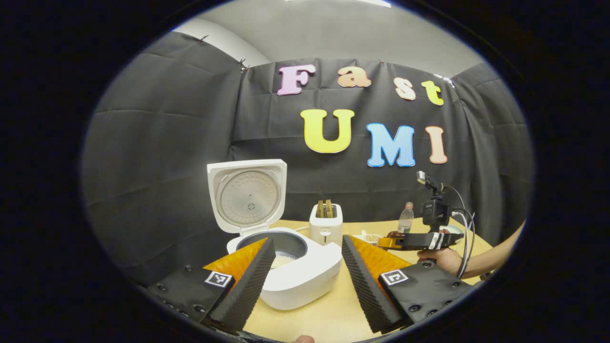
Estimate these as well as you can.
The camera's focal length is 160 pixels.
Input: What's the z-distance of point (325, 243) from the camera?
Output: 58 centimetres
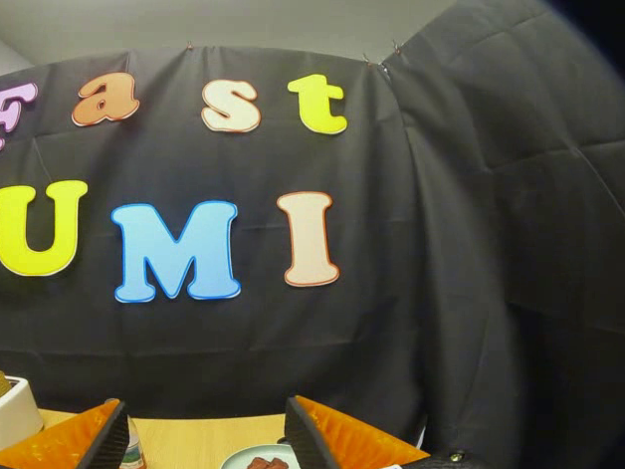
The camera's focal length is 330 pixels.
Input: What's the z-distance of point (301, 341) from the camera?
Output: 82 centimetres
